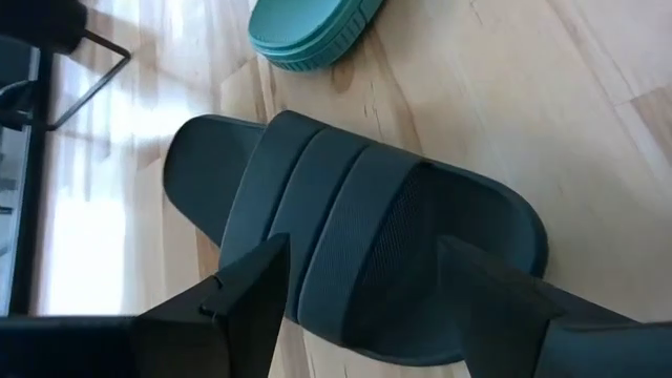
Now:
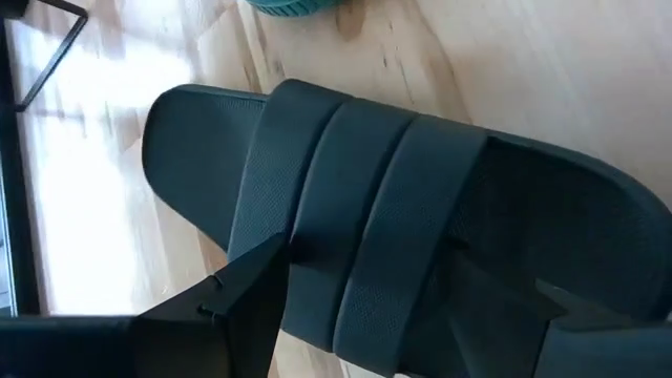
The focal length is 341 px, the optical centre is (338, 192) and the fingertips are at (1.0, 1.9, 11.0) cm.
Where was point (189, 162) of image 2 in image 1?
[201, 175]
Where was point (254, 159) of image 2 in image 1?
[249, 172]
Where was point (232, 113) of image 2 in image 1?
[242, 138]
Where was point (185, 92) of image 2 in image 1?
[206, 121]
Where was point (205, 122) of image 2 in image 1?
[219, 144]
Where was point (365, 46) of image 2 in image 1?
[352, 98]
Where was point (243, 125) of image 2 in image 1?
[247, 146]
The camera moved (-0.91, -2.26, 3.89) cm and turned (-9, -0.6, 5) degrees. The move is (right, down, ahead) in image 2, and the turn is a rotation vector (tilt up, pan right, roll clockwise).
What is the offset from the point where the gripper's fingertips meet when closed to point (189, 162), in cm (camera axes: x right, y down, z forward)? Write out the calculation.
In image 1: (201, 175)
Lens distortion: small
Corrected for the turn = (201, 175) rotated by (9, 0.6, -5) degrees = (199, 133)
Parallax in y = 133 − 162 = -29 px
Pixels from centre = 133 − 192 = -59 px
Depth = (focal length × move down − pixels from centre × move ahead) / parallax = (341 × (-2.26) − (-59) × 3.89) / (-29) = (-770.66 − (-229.51)) / (-29) = -541.15 / (-29) = 18.7 cm
Right of the camera = (x − centre x) × depth / focal length = (189 − 338) × 18.7 / 341 = -8.2 cm
Down from the camera = (y − centre y) × depth / focal length = (162 − 192) × 18.7 / 341 = -1.6 cm
Offset = (right, down, depth) − fingertips = (-8.2, -1.6, 18.7) − (1.0, 1.9, 11.0) = (-9.2, -3.5, 7.7) cm
Between the fingers? no
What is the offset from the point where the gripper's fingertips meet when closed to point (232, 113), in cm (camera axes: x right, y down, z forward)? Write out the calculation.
In image 1: (242, 138)
Lens distortion: small
Corrected for the turn = (242, 138) rotated by (9, 0.6, -5) degrees = (236, 90)
Parallax in y = 90 − 113 = -23 px
Pixels from centre = 90 − 192 = -102 px
Depth = (focal length × move down − pixels from centre × move ahead) / parallax = (341 × (-2.26) − (-102) × 3.89) / (-23) = (-770.66 − (-396.78)) / (-23) = -373.88 / (-23) = 16.3 cm
Right of the camera = (x − centre x) × depth / focal length = (232 − 338) × 16.3 / 341 = -5.1 cm
Down from the camera = (y − centre y) × depth / focal length = (113 − 192) × 16.3 / 341 = -3.8 cm
Offset = (right, down, depth) − fingertips = (-5.1, -3.8, 16.3) − (1.0, 1.9, 11.0) = (-6.1, -5.7, 5.3) cm
Between the fingers? no
